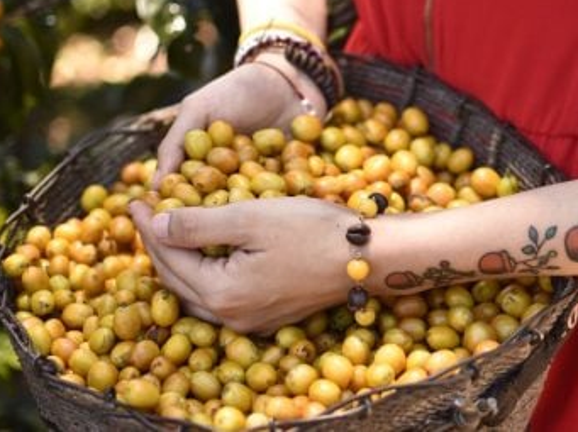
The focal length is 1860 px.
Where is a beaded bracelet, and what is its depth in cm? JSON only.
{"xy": [360, 261], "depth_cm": 90.8}
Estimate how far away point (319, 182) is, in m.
1.012
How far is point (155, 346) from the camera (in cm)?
94.3
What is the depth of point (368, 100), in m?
1.108
